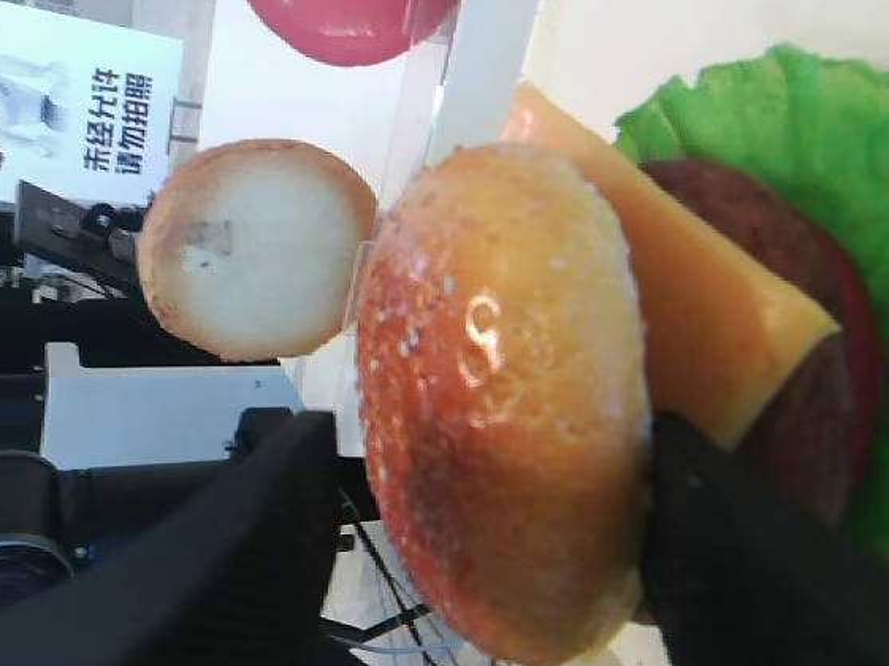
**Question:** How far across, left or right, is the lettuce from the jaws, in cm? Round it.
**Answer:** right: 6

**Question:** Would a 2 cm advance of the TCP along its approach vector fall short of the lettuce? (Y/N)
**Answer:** Y

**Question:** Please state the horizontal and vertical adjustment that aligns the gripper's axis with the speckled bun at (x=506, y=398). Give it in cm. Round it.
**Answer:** right: 0, then up: 2

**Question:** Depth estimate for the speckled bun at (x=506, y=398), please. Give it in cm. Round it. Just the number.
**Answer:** 10

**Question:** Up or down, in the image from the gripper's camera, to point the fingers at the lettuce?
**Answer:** up

